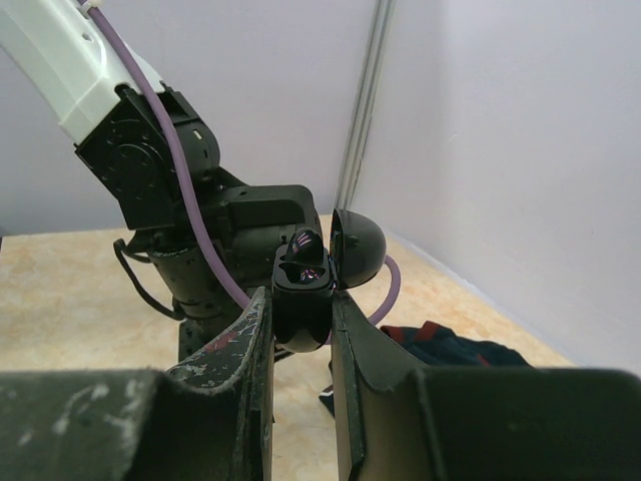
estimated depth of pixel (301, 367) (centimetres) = 47.7
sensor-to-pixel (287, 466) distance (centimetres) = 35.9
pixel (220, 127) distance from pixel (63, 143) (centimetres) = 27.8
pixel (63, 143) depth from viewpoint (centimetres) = 66.6
